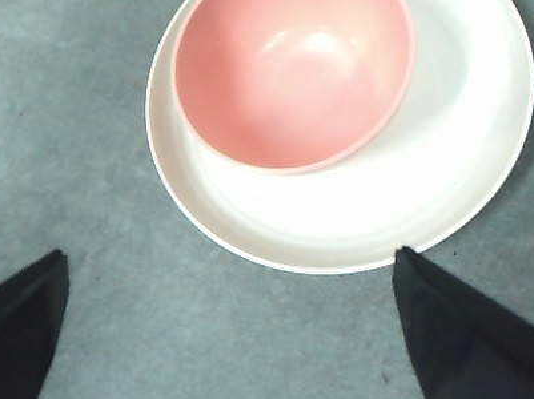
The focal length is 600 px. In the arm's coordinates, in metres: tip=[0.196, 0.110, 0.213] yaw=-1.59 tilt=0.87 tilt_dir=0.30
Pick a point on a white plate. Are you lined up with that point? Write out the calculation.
White plate: at (446, 152)
Spot straight below the gripper: (366, 351)
Gap right in the image ≈ 0.049 m
Gap up in the image ≈ 0.094 m
Image right, in the arm's axes = (cos(yaw), sin(yaw)) = (cos(-1.59), sin(-1.59)) = (-0.019, -1.000)
Image up, in the arm's axes = (-sin(yaw), cos(yaw)) = (1.000, -0.019)
Move = gap right × image right + gap up × image up = 0.049 × (-0.019, -1.000) + 0.094 × (1.000, -0.019) = (0.093, -0.051) m
Goal = tip + move = (0.196, 0.110) + (0.093, -0.051) = (0.289, 0.059) m
Length of the move = √(0.093² + (-0.051)²) = 0.106 m
Lined up (within 0.02 m)? 0.106 ≥ 0.02, so no
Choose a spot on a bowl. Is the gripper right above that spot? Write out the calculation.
Bowl: at (294, 52)
Spot straight below the gripper: (366, 351)
Gap right in the image ≈ -0.026 m
Gap up in the image ≈ 0.166 m
Image right, in the arm's axes = (cos(yaw), sin(yaw)) = (cos(-1.59), sin(-1.59)) = (-0.019, -1.000)
Image up, in the arm's axes = (-sin(yaw), cos(yaw)) = (1.000, -0.019)
Move = gap right × image right + gap up × image up = -0.026 × (-0.019, -1.000) + 0.166 × (1.000, -0.019) = (0.166, 0.023) m
Goal = tip + move = (0.196, 0.110) + (0.166, 0.023) = (0.362, 0.133) m
Length of the move = √(0.166² + 0.023²) = 0.168 m
Lined up (within 0.02 m)? 0.168 ≥ 0.02, so no
